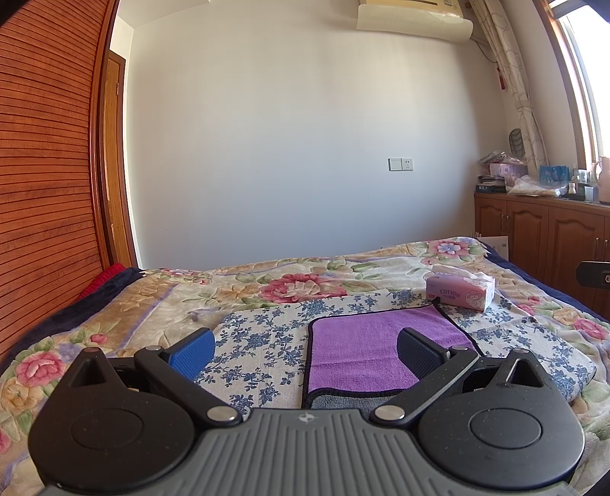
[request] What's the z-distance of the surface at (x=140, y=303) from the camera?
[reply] Approximately 2.4 feet.
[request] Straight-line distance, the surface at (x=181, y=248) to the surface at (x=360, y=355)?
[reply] Around 5.8 feet, point to point.
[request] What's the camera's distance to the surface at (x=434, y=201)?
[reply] Its depth is about 6.1 feet.
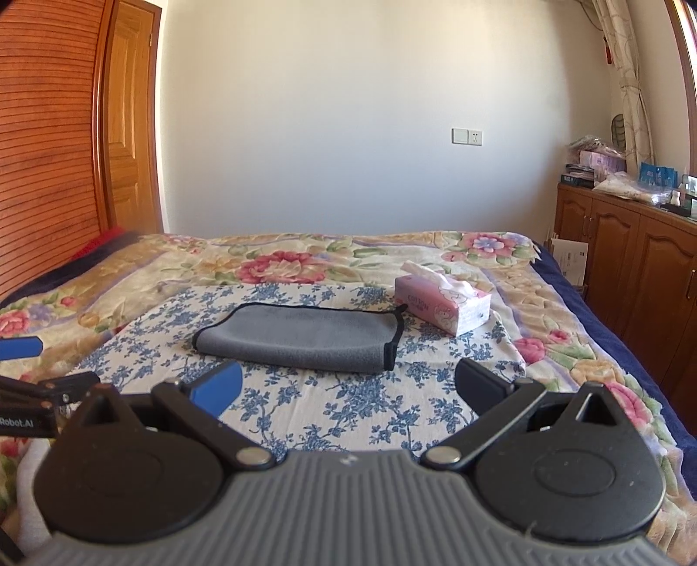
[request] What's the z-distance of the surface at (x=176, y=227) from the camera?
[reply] Approximately 6.6 feet.
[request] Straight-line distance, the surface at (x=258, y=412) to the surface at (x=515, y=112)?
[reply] Around 6.3 feet, point to point.
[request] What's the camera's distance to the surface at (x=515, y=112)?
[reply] Its depth is about 4.8 feet.
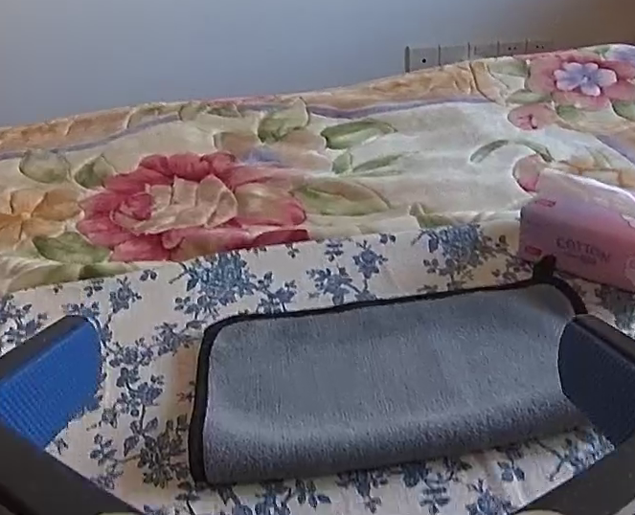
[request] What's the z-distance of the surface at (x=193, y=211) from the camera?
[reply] Approximately 2.7 feet.
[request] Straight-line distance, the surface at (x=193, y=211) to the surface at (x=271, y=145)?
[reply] Around 0.6 feet, point to point.
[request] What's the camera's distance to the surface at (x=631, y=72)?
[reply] Its depth is about 3.5 feet.
